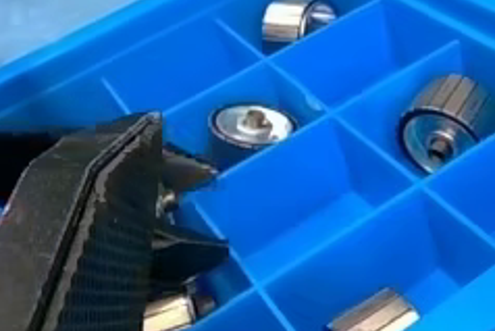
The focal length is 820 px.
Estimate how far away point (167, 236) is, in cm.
24.5
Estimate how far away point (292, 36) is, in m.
0.348
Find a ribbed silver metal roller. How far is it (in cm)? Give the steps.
Position in the image: (454, 111)
Opposite edges: (404, 147), (485, 90)
Apparent size = √((485 − 404)² + (147 − 90)²) = 99 px
True size ≈ 3.4 cm
Distance from the camera = focal length × true size / apparent size = 820 × 3.4 / 99 = 28.2 cm
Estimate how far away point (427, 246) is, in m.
0.242
